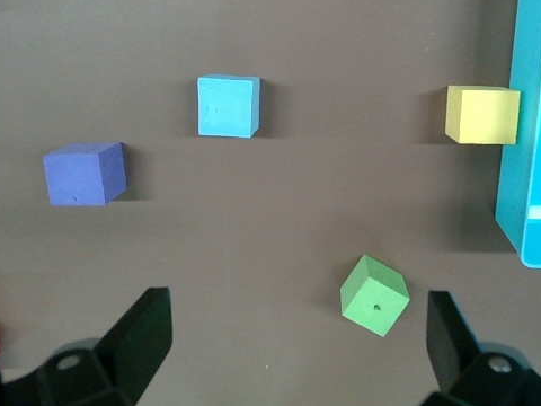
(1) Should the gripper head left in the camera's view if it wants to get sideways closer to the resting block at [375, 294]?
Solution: no
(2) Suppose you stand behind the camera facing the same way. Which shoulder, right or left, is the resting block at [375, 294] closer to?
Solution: right
